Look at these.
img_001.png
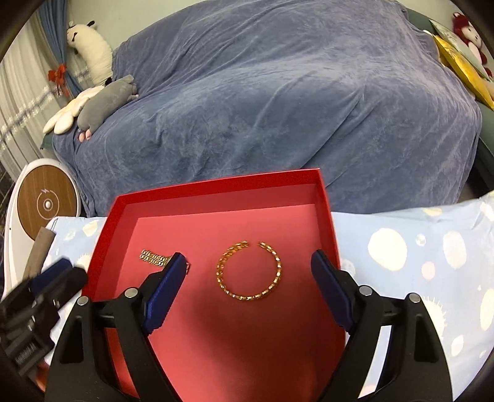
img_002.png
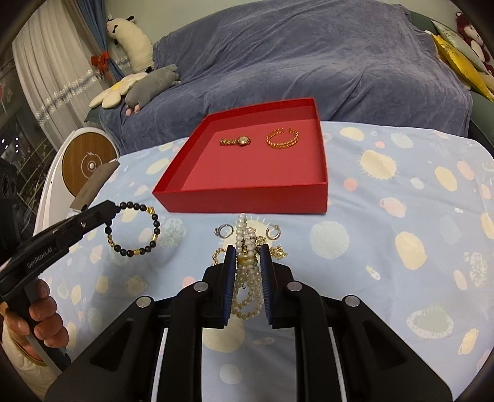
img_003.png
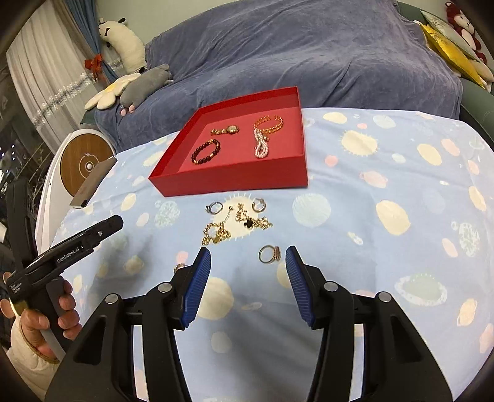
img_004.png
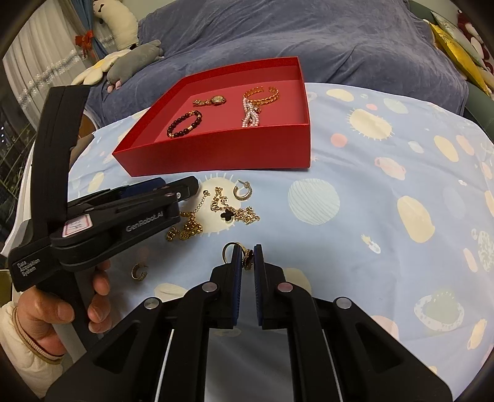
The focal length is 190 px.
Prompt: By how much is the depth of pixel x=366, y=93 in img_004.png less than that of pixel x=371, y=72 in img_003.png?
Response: 271mm.

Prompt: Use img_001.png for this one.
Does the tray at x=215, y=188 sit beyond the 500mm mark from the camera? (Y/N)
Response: N.

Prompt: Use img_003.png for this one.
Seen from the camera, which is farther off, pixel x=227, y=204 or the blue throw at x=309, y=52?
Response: The blue throw at x=309, y=52.

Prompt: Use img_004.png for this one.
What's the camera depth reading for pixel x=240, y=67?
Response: Around 294mm.

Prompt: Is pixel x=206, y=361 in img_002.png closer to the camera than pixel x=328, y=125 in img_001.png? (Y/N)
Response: Y.

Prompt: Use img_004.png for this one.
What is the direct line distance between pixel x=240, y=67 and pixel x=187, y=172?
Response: Around 241mm.

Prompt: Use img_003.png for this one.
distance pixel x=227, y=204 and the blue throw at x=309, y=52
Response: Around 906mm.

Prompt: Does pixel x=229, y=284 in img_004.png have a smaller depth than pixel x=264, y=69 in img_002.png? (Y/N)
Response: Y.

